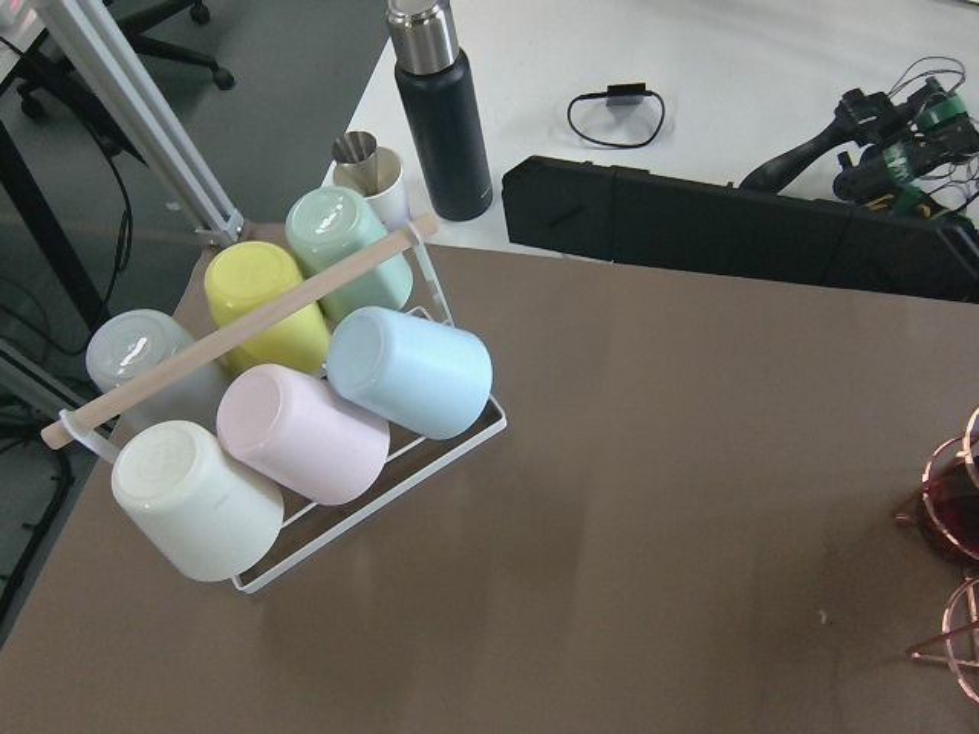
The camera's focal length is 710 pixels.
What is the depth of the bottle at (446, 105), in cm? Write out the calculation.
True size ≈ 6.6 cm
Edge pixels: (407, 114), (475, 100)
Apparent size = √((475 - 407)² + (114 - 100)²) = 69 px
Distance from the camera = focal length × true size / apparent size = 710 × 6.6 / 69 = 67.9 cm
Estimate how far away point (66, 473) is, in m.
1.44
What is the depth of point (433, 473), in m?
0.55
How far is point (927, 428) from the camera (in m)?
0.52
